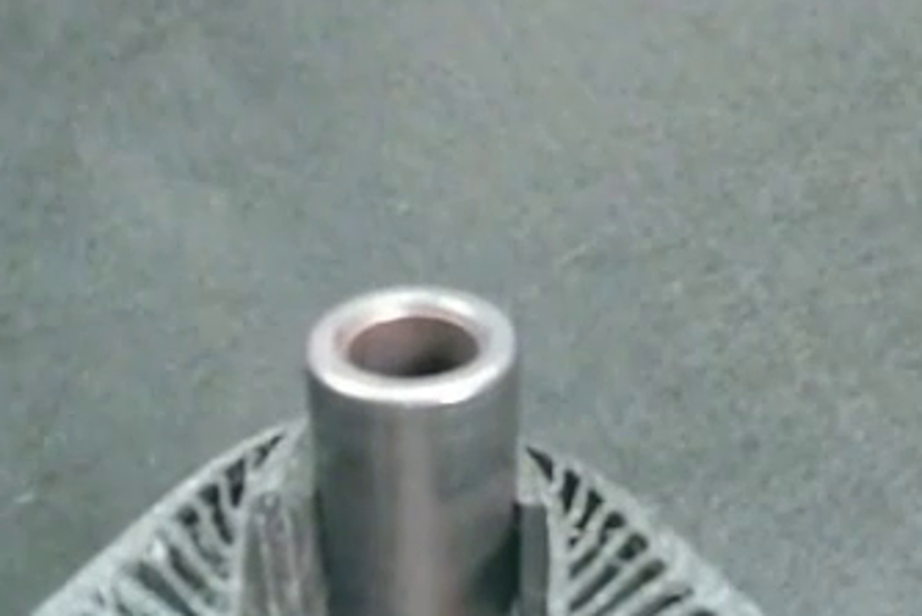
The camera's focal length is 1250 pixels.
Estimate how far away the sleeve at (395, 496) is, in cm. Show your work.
Actual size ≈ 1.9 cm
Opposite edges: (316, 506), (516, 481)
Apparent size = sqrt((516 - 316)^2 + (506 - 481)^2) = 202 px
Depth = focal length * actual size / apparent size = 1250 * 1.9 / 202 = 11.8 cm
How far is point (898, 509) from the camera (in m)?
0.18
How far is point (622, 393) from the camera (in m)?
0.19
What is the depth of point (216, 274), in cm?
19.8
